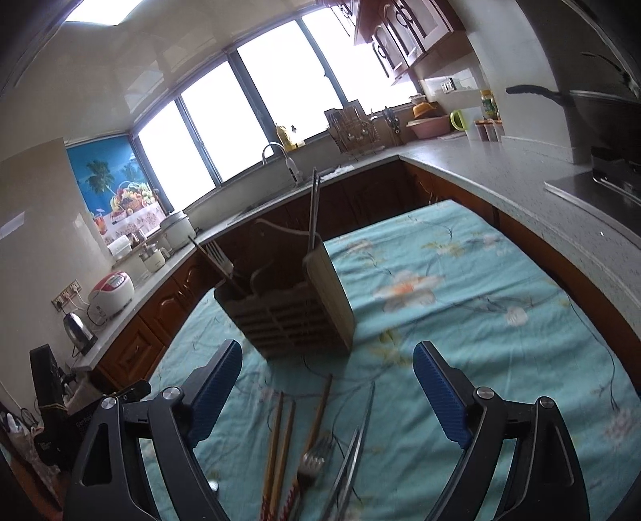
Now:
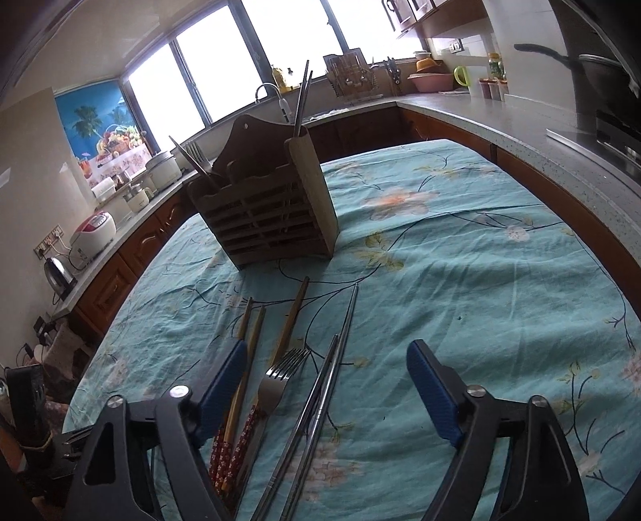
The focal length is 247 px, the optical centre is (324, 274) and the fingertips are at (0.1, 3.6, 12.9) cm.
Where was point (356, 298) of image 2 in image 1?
[373, 394]
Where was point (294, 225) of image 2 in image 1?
[315, 329]
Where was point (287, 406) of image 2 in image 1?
[320, 483]
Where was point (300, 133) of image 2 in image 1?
[315, 244]
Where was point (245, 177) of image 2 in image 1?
[268, 290]
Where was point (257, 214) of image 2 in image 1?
[281, 320]
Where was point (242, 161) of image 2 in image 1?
[263, 272]
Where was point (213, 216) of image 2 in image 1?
[240, 318]
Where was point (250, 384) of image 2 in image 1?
[288, 465]
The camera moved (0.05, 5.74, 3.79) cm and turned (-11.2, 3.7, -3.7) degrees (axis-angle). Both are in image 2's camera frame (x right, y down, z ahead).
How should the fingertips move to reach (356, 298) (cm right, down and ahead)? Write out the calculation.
Match in image 1: (373, 394)
Lens distortion: too large to triangulate
Depth ~ 21.0 cm
Right of the camera = (x - centre x) * depth / focal length = (356 - 324) * 21.0 / 247 = 2.7 cm
Down from the camera = (y - centre y) * depth / focal length = (298 - 274) * 21.0 / 247 = 2.0 cm
Offset = (right, down, depth) - fingertips = (2.7, 2.0, 21.0) - (0.1, 3.6, 12.9) = (2.6, -1.6, 8.1) cm
If I closed now, would that point be between the fingertips? no
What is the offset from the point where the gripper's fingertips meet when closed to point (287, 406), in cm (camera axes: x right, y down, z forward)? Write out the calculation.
Match in image 1: (320, 483)
Lens distortion: too large to triangulate
Depth ~ 15.5 cm
Right of the camera ~ -2.6 cm
Down from the camera ~ 9.3 cm
Offset = (right, down, depth) - fingertips = (-2.6, 9.3, 15.5) - (0.1, 3.6, 12.9) = (-2.7, 5.7, 2.6) cm
If I closed now, would that point be between the fingertips? no
